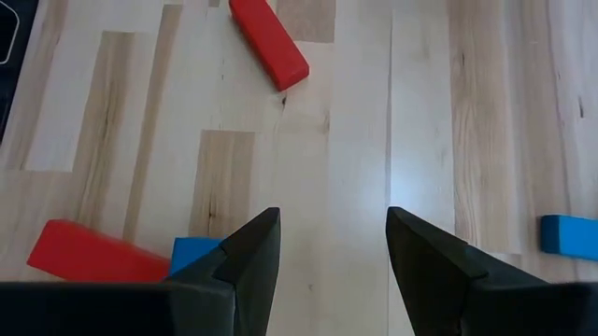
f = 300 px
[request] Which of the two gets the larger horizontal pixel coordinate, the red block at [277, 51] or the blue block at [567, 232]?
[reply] the blue block
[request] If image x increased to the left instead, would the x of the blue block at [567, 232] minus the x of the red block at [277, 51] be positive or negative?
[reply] negative
